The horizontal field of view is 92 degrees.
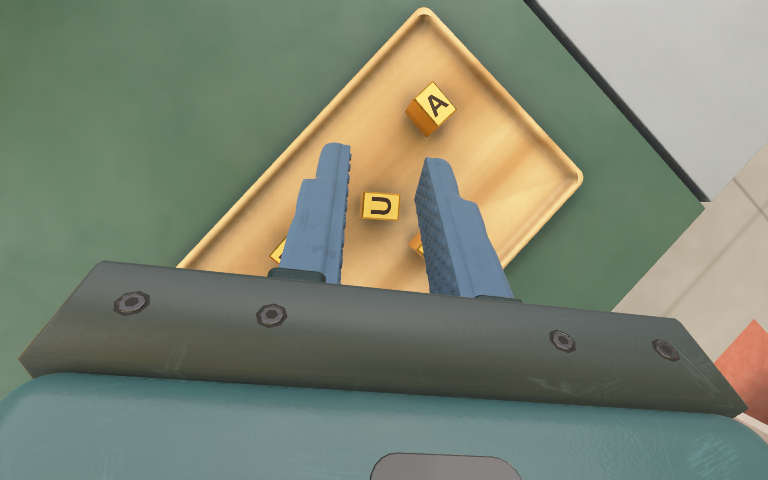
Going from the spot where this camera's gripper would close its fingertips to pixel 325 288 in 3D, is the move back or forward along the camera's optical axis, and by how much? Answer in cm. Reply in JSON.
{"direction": "back", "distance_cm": 8.4}

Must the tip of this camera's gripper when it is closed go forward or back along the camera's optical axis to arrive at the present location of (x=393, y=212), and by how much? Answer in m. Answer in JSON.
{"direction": "forward", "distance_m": 0.029}

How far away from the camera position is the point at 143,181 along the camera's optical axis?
0.637ft

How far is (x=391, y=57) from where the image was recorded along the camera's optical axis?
198mm

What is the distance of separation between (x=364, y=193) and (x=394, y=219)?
0.019m

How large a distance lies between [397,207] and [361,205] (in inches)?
0.76

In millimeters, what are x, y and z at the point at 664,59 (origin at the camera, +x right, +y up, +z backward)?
(165, 106, -220)

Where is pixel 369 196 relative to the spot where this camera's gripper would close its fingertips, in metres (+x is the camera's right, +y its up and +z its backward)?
(-0.007, -0.006, -0.027)

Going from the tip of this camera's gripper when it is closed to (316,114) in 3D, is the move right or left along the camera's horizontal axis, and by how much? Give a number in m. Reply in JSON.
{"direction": "left", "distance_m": 0.036}

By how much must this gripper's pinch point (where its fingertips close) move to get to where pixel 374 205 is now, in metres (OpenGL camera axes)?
(-0.005, -0.011, -0.028)

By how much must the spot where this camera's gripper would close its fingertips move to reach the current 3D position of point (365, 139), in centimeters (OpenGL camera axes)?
(-1.0, 2.7, -5.1)

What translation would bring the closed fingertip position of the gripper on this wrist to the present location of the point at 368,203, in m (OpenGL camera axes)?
(-0.007, -0.010, -0.028)

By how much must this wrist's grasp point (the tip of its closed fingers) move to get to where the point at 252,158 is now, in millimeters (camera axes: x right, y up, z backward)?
(-70, 16, -49)

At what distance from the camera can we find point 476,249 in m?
0.103

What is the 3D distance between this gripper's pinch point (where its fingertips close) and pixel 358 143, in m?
0.058

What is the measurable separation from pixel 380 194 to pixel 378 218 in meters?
0.012

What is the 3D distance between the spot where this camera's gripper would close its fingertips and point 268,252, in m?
0.087

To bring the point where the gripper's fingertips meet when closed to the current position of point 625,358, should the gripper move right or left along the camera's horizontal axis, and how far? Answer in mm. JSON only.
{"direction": "right", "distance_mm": 43}

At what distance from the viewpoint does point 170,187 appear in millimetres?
196

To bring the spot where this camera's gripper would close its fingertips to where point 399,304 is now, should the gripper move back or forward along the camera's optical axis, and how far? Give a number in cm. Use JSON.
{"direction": "back", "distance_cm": 8.4}
